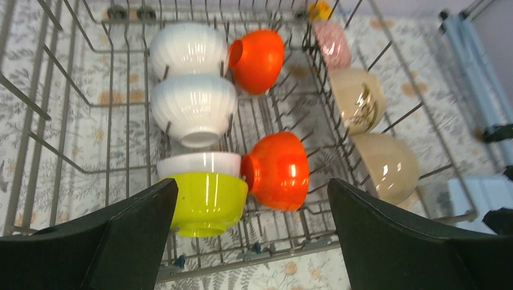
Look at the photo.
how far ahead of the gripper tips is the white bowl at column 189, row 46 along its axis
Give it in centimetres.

Around 24.4 cm forward.

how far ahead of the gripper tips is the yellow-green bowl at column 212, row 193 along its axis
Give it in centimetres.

Around 5.8 cm forward.

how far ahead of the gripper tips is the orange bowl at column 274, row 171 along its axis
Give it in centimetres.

Around 9.9 cm forward.

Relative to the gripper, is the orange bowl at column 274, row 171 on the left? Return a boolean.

False

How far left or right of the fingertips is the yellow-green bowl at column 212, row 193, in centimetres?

Around 4.6 cm left.

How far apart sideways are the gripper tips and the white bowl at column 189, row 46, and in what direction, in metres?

Estimate: 0.089 m left.

